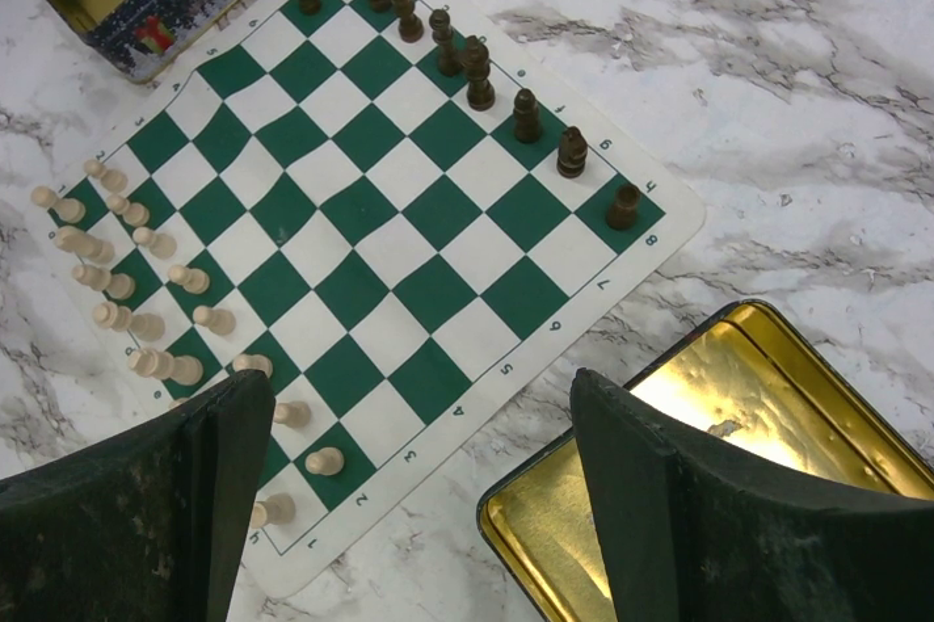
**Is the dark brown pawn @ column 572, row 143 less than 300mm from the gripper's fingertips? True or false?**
true

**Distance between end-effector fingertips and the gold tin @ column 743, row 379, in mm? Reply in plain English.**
The gap from the gripper tips to the gold tin @ column 743, row 379 is around 223mm.

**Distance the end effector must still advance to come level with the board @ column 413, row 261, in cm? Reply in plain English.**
Projected onto the approach axis, the distance from the fingertips to the board @ column 413, row 261 comes to 16.4cm.

